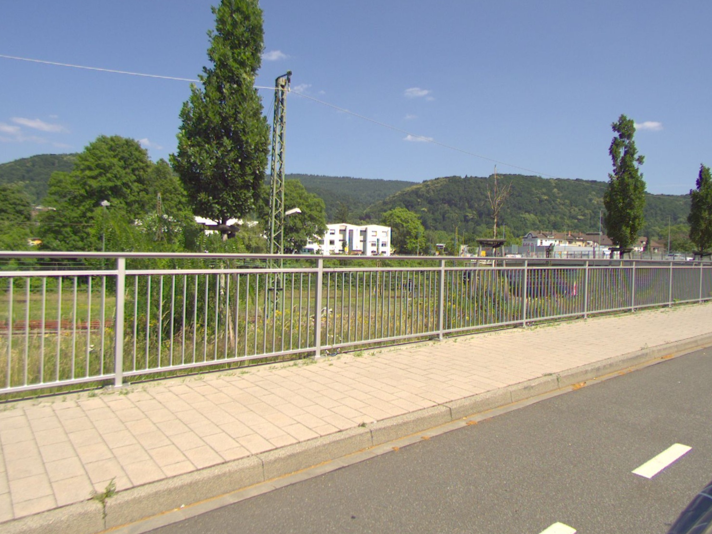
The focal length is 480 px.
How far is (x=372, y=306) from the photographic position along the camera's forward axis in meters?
6.83

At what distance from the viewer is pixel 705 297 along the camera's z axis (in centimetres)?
1554

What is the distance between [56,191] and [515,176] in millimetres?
83315

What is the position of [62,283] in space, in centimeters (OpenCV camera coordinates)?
(-273, 15, 430)

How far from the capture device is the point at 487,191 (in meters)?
12.4

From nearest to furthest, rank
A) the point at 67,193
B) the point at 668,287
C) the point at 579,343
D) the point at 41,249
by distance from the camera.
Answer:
1. the point at 41,249
2. the point at 579,343
3. the point at 668,287
4. the point at 67,193

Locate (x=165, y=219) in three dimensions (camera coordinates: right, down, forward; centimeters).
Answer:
(-314, -75, 770)

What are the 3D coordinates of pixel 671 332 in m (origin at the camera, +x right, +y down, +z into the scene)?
(5.89, 1.18, 9.35)

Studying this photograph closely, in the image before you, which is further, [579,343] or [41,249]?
[579,343]

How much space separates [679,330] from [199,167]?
30.6ft

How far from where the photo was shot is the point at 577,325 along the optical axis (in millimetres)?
9663

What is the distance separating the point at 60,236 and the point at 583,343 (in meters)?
81.3

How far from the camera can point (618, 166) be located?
642 inches

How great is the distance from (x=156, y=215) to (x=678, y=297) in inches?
563

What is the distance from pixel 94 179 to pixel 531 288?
8269 centimetres

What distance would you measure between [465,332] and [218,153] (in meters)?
5.05

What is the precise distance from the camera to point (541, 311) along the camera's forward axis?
11367 millimetres

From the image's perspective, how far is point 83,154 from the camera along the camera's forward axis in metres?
76.5

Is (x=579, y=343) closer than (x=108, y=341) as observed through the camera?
No

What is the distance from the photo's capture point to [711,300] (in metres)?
16.4

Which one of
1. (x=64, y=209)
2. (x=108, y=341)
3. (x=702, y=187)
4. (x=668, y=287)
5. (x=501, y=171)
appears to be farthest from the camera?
(x=64, y=209)

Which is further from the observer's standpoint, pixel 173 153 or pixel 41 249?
pixel 173 153

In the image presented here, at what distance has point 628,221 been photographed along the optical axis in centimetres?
1646
